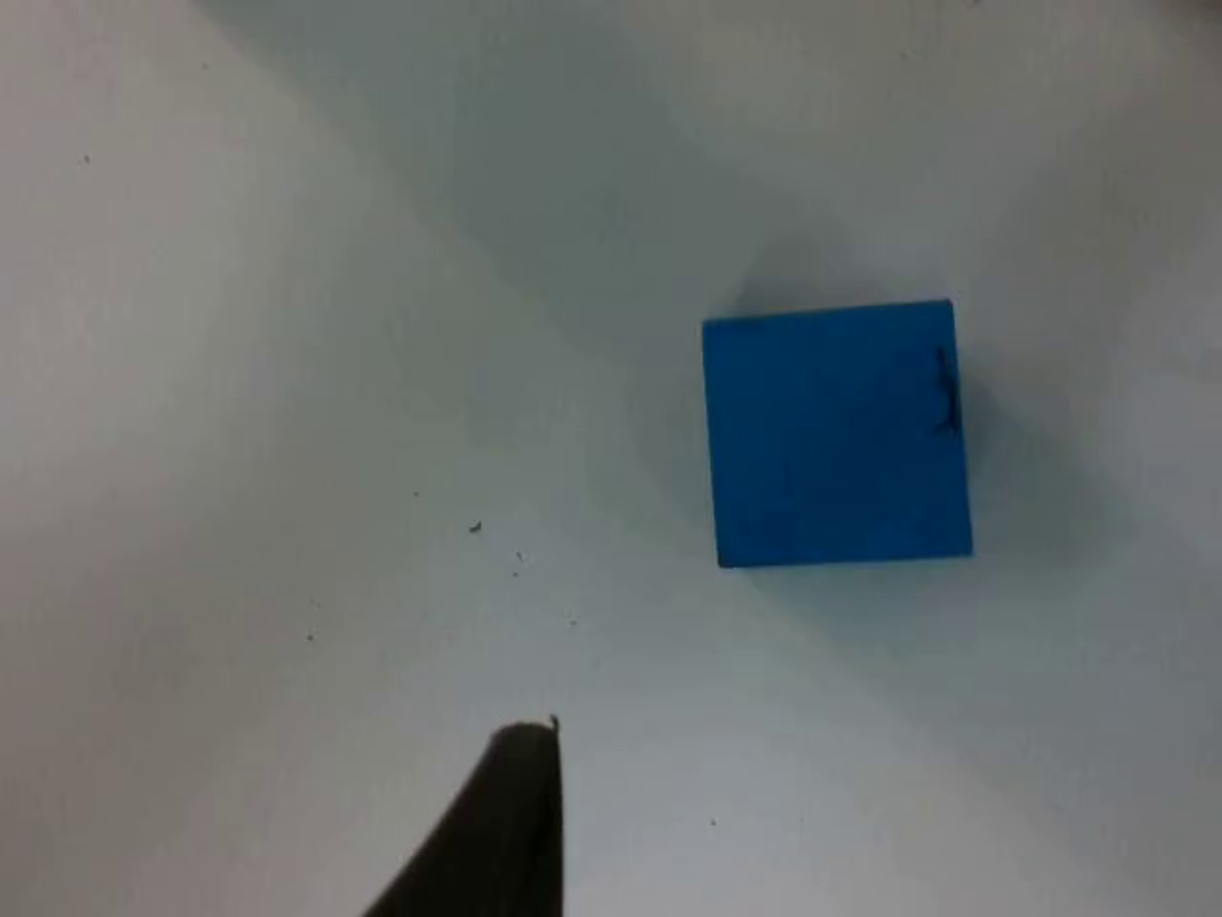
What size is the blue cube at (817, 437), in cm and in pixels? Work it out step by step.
Physical span ~ 4.7 cm
Opposite edges: (711, 446), (960, 427)
Span in the image = sqrt((960 - 711)**2 + (446 - 427)**2) = 250 px
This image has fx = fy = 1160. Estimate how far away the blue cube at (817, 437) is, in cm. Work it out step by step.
Depth = focal length * physical span / span in the image = 1160 * 4.7 / 250 = 21.8 cm
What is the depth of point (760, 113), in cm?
28.1
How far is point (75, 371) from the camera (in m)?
0.30
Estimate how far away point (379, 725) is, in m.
0.28
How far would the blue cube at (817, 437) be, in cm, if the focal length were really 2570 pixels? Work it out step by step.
Depth = focal length * physical span / span in the image = 2570 * 4.7 / 250 = 48.3 cm
